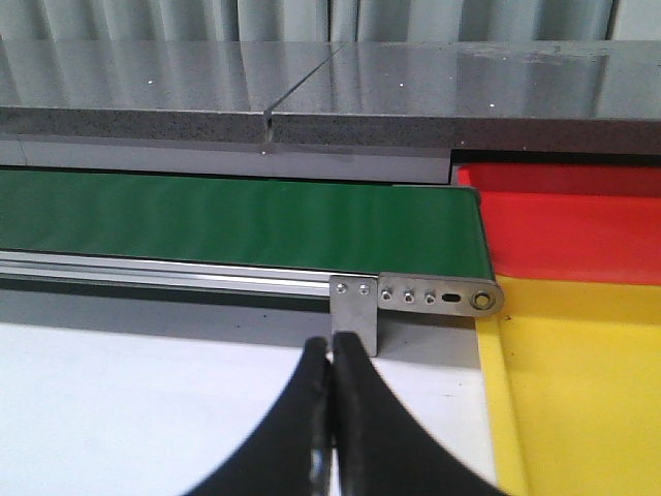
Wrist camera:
Question: In the wrist camera image, does the yellow tray at (570, 353) need to be moved right or left to be at the bare long green belt at (405, 247)?
Answer: Left

Question: As the frame is displayed, does the yellow tray at (570, 353) sit down or up from the bare long green belt at (405, 247)?
Answer: Down

Question: Is 60 centimetres forward too short, in the sense that the gripper's fingertips would stop short of the bare long green belt at (405, 247)? Return a boolean.
Answer: False

